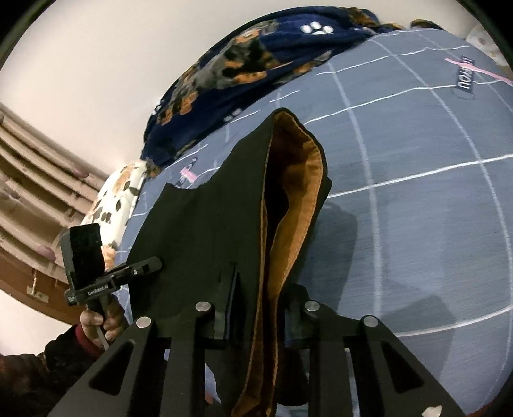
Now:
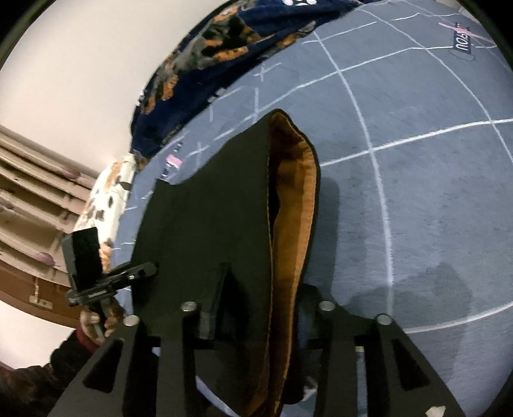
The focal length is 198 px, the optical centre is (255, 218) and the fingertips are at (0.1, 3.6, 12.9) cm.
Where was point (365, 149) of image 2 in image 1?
[365, 185]
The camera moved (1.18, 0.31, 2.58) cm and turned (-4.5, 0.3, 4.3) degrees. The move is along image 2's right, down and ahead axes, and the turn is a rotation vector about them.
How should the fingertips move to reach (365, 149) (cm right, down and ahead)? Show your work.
Match in image 1: (365, 185)
Lens distortion: too large to triangulate
Estimated depth: about 12.5 cm
Right of the camera: about 8.2 cm
Down from the camera: about -5.1 cm
Offset = (right, down, depth) - fingertips = (8.2, -5.1, 12.5) - (0.1, 3.6, 12.9) = (8.1, -8.7, -0.4) cm
Between the fingers? no
